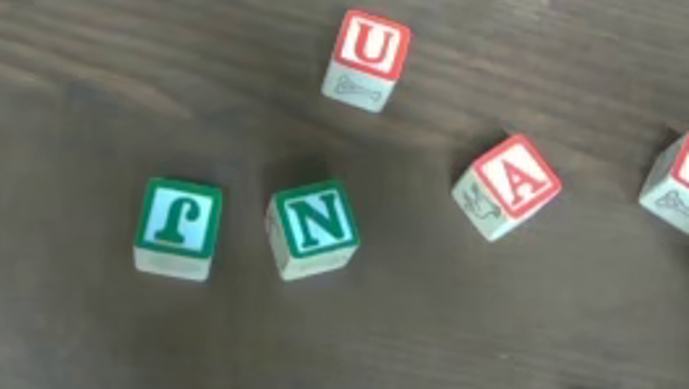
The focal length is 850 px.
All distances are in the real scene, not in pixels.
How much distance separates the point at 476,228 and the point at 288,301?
9.1cm

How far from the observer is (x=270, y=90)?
1.275 feet

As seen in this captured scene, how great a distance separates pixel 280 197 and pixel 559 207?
0.136 m

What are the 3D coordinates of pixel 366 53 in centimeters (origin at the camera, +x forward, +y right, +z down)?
(37.0, 0.9, -6.2)

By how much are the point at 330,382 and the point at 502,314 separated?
0.081 meters

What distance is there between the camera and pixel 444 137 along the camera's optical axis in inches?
15.65

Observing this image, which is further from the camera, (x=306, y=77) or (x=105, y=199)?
(x=306, y=77)

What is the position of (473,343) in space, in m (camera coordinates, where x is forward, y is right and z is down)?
(0.364, 0.053, 0.062)

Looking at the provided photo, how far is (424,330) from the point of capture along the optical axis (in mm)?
362

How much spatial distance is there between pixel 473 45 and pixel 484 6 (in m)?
0.025

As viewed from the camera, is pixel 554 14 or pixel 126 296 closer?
pixel 126 296

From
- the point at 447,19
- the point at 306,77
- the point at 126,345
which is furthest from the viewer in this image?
the point at 447,19

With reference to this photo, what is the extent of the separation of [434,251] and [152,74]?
0.489 ft

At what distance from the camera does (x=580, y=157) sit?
407 millimetres

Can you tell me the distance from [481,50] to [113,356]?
22.4cm

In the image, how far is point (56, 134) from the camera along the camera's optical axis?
361 mm

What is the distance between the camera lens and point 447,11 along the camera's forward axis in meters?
0.424

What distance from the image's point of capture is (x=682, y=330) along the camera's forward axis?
385 millimetres

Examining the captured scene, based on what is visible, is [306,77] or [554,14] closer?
[306,77]

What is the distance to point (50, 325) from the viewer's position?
332 mm

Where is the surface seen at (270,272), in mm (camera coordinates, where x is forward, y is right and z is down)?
(357, -32, 32)

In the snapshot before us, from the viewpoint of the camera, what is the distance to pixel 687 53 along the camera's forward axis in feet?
1.455

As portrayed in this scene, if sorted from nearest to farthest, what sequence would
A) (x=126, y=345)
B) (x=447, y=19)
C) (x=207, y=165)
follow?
(x=126, y=345) < (x=207, y=165) < (x=447, y=19)
